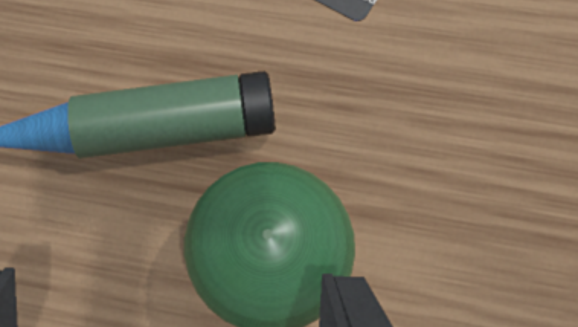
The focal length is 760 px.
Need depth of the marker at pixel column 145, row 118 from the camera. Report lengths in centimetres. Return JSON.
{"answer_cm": 20.4}

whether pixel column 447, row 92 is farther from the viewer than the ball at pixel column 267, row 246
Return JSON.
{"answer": true}

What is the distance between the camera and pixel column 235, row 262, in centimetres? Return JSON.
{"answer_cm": 17.2}

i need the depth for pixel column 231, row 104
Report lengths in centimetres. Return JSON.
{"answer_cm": 20.5}

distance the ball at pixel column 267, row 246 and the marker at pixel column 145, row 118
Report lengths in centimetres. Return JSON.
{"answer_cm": 5.6}

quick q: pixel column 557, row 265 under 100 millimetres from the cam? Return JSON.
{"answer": false}

